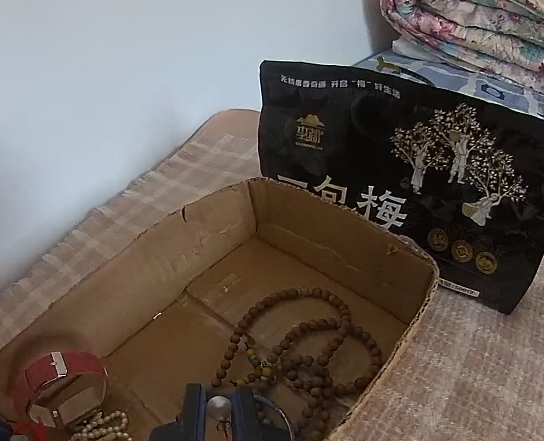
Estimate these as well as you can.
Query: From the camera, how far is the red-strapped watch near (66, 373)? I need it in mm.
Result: 164 mm.
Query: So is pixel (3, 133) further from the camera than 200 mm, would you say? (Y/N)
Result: Y
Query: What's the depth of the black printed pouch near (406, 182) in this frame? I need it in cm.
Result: Roughly 25.4 cm from the viewpoint.
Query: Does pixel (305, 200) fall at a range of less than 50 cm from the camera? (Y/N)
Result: Y
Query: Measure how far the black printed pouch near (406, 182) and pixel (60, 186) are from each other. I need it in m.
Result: I'd say 0.345 m.
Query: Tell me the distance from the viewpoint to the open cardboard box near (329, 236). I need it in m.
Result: Close to 0.261 m.
